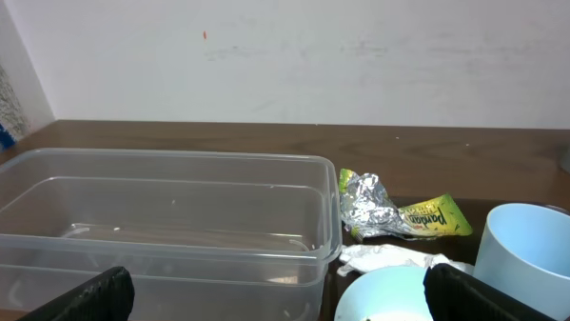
how far forward must the claw go to be level with the small light-blue cup @ column 528, row 266
1. 7.9 cm
2. 4.6 cm
1. 7.9 cm

how far forward must the claw go to be level with the bowl @ column 386, row 290
1. 1.0 cm
2. 2.3 cm
3. 4.9 cm
4. 10.5 cm
4. 10.5 cm

In the left-right direction, how far is the bowl @ column 386, row 290 from the fingers?
1. left by 8.4 cm
2. right by 8.4 cm
2. right by 8.4 cm

In order to align with the small light-blue cup @ column 528, row 266, should the arm translate left or right?
1. right
2. left
1. right

To center the gripper's aim on the bowl @ column 386, row 290, which vertical direction in the camera picture?
1. down
2. up
1. down

